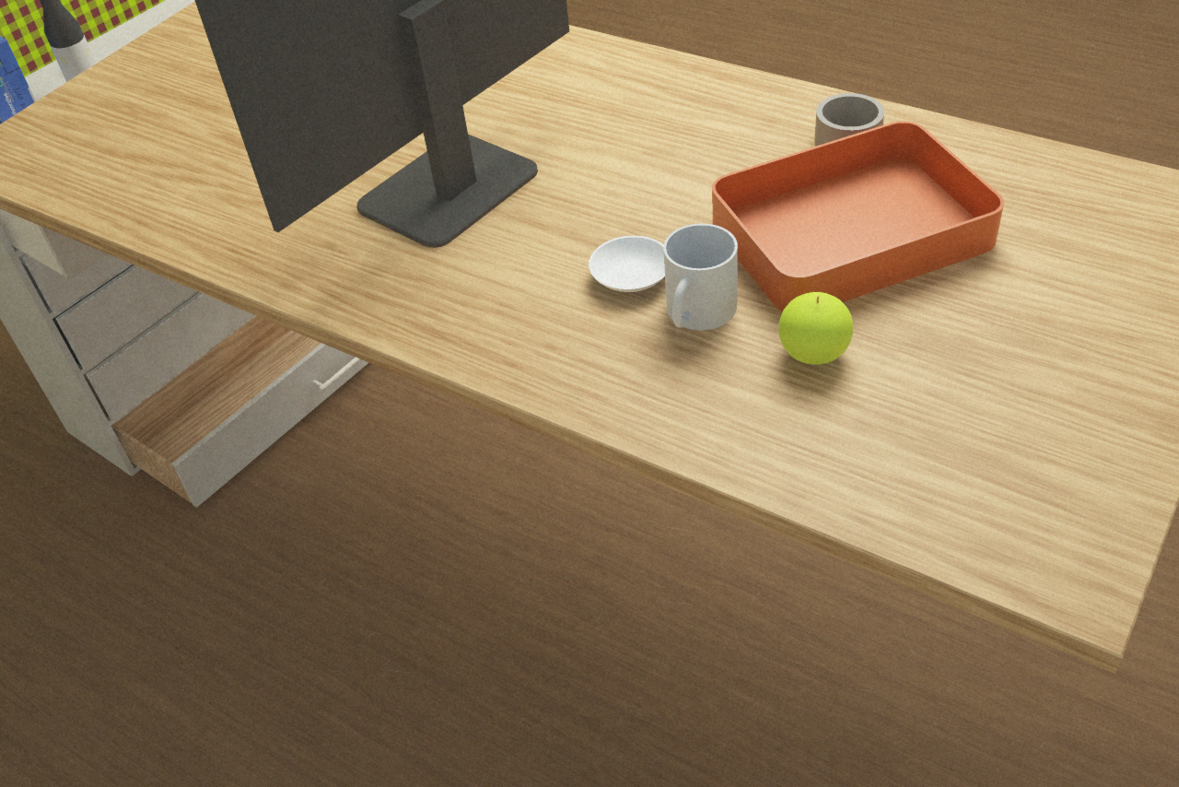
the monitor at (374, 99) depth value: 147 centimeters
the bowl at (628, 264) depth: 150 centimeters
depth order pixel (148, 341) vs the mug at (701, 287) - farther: pixel (148, 341)
